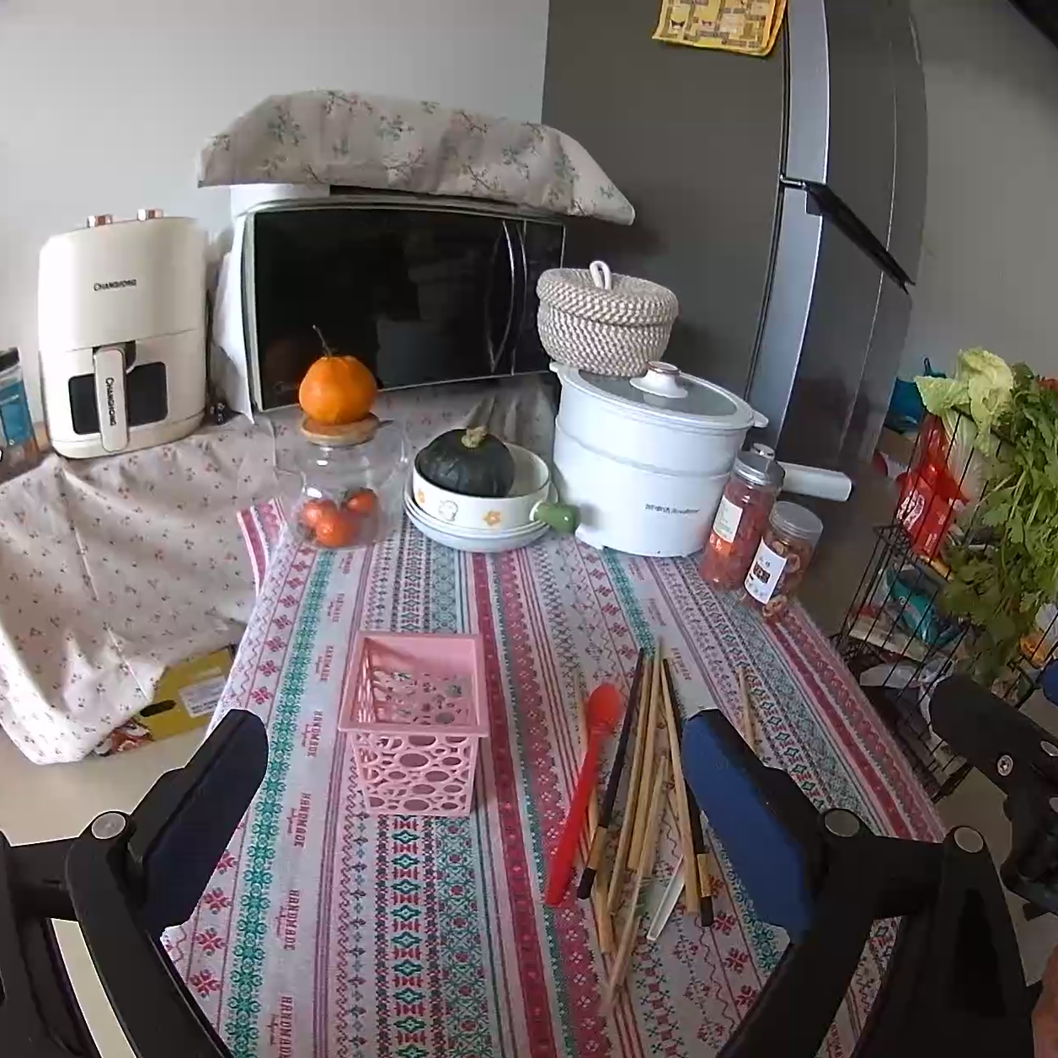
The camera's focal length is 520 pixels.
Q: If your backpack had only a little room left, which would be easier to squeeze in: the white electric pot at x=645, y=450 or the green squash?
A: The green squash
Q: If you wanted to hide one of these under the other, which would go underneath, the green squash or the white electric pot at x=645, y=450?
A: The green squash
